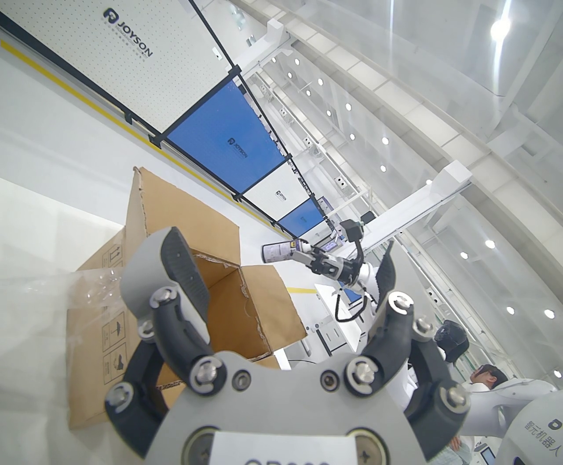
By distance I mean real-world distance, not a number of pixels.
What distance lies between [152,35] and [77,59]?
0.59 m

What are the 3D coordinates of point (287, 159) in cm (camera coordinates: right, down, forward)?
(2.3, -116.1, 331.5)

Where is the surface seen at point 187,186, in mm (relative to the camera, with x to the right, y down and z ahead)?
(-1098, -518, 2304)

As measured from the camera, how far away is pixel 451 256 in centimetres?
870.6

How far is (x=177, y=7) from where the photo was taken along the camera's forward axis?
144.9 centimetres

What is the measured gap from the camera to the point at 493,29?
4.62 metres

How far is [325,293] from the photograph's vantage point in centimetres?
195.6

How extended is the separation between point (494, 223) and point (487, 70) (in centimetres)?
481.0

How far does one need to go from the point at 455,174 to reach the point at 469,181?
2.287 ft

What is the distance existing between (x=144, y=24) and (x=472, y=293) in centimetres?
1176.2

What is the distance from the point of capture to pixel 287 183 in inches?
150.27

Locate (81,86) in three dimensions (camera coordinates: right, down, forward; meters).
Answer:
(-1.700, -1.207, 1.585)

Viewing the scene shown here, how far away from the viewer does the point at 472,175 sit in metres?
6.29

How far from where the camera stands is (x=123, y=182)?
1.46 m

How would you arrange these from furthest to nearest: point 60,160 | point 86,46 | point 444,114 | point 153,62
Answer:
1. point 444,114
2. point 153,62
3. point 86,46
4. point 60,160

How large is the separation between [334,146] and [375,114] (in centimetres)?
214.3

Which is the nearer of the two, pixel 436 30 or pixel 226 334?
pixel 226 334

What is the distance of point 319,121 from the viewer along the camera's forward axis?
400.63 inches

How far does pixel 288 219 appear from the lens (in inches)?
191.90

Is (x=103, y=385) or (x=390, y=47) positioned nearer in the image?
(x=103, y=385)

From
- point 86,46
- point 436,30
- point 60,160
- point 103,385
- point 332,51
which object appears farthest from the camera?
point 332,51

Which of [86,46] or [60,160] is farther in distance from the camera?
[86,46]

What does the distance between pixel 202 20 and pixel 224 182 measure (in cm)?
183.7
